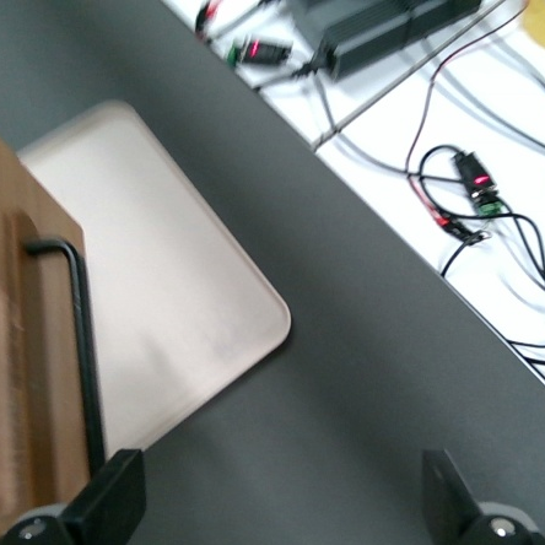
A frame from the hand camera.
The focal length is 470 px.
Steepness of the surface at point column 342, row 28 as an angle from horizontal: 3°
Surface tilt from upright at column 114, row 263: 90°
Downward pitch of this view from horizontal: 71°
